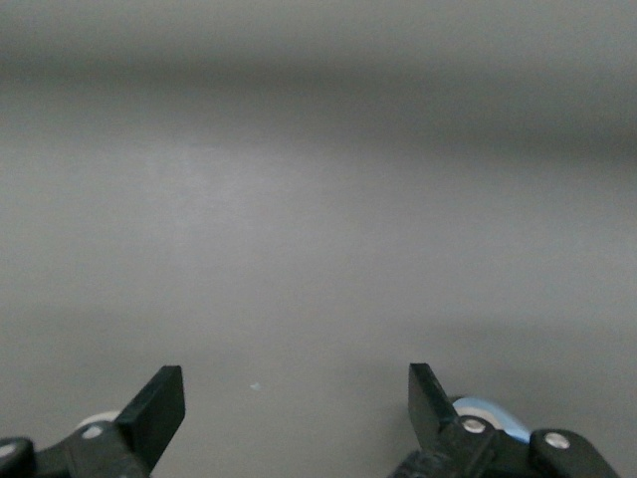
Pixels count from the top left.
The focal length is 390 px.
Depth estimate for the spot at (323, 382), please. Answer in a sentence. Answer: The camera is separated from the spot at (323, 382) by 0.431 m.
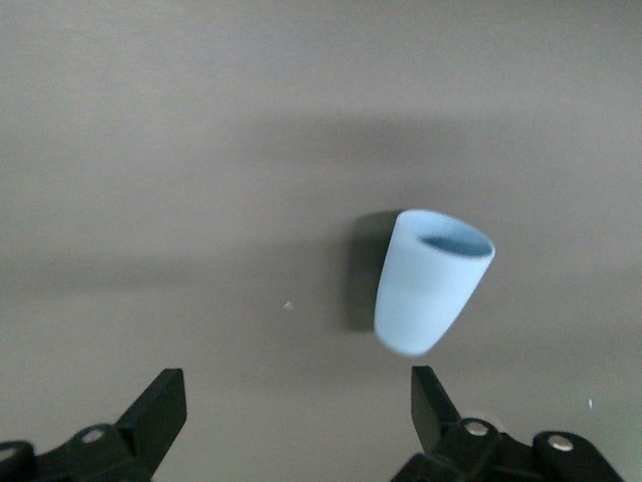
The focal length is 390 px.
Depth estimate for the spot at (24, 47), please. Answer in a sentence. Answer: The camera is separated from the spot at (24, 47) by 0.248 m.
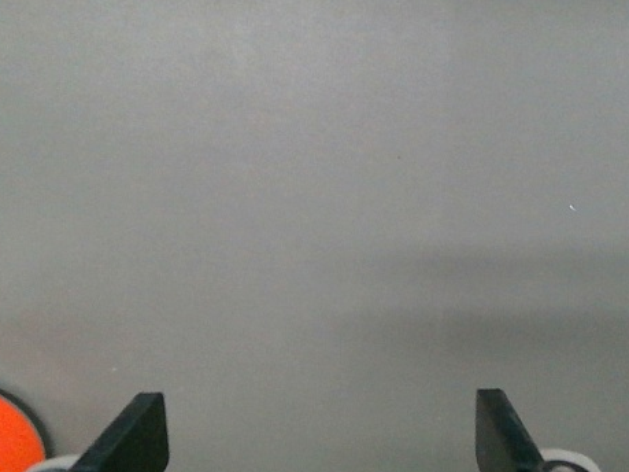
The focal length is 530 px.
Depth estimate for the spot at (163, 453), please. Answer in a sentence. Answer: The camera is separated from the spot at (163, 453) by 0.161 m.
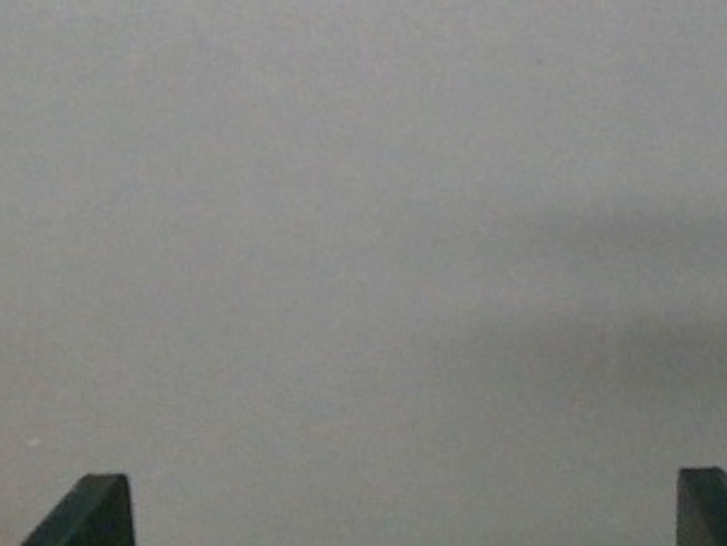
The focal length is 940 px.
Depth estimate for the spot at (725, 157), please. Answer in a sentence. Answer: The camera is separated from the spot at (725, 157) by 0.538 m.
